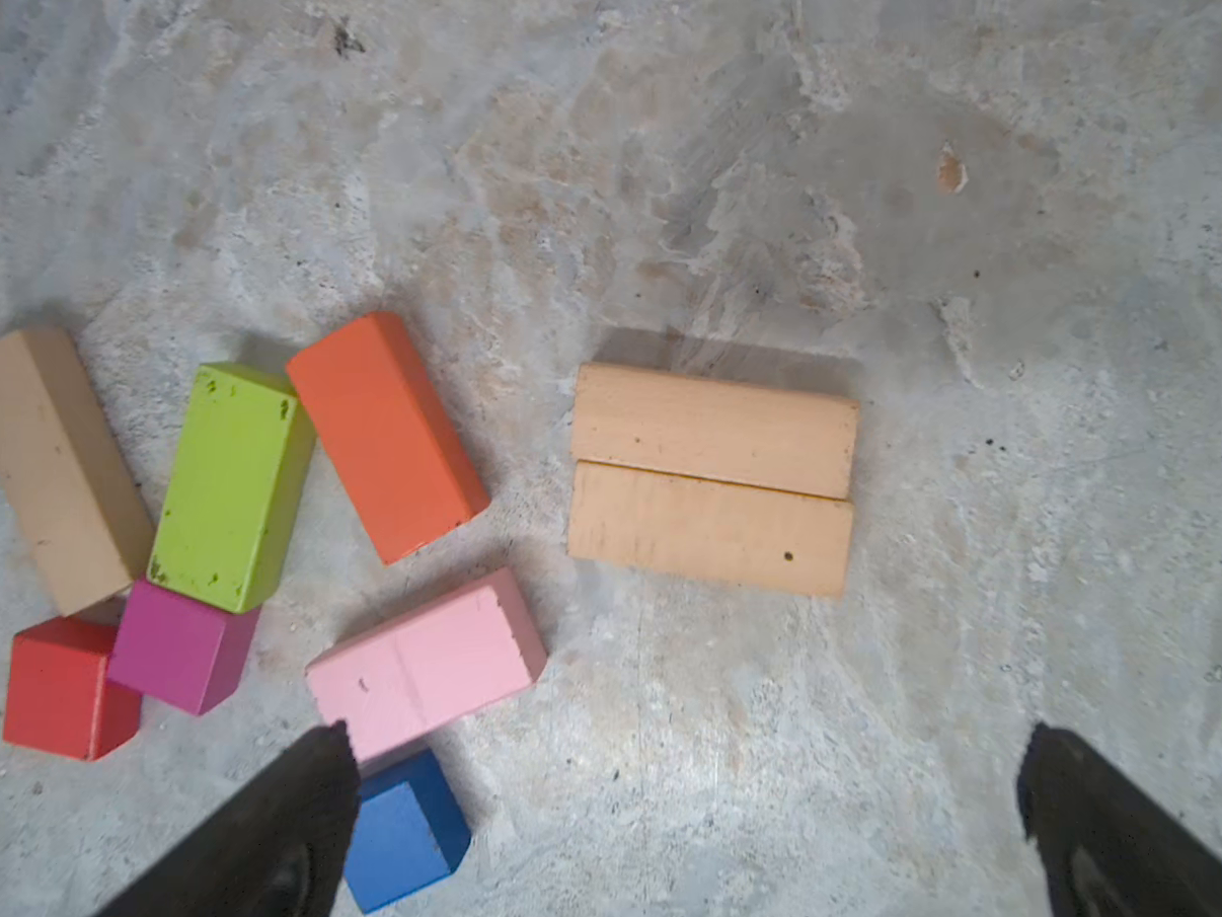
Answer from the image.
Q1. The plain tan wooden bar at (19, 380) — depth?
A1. About 194 mm

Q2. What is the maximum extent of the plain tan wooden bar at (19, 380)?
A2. About 76 mm

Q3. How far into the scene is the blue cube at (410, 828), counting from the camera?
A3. About 190 mm

